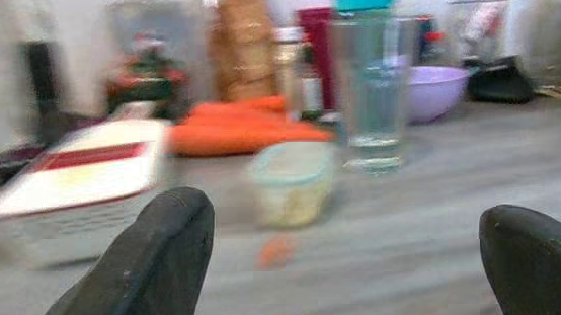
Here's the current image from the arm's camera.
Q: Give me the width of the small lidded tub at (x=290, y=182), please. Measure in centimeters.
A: about 6.8 cm
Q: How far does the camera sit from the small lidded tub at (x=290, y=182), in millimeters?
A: about 304 mm
